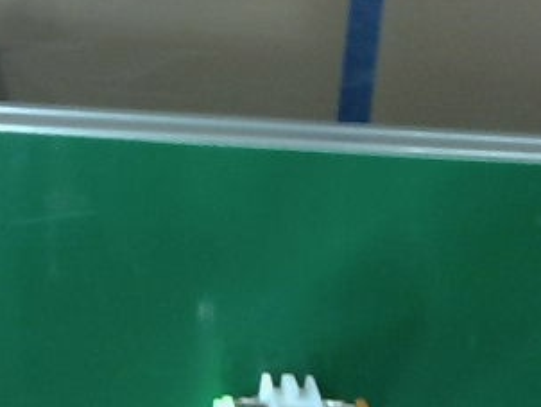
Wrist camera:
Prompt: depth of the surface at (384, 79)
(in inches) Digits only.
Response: 9.6

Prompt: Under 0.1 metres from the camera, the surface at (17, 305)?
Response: nope

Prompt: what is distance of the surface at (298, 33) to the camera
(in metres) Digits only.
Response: 0.236

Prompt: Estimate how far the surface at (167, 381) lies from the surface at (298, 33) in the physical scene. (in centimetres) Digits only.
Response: 10.5

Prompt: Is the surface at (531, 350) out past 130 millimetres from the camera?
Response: yep

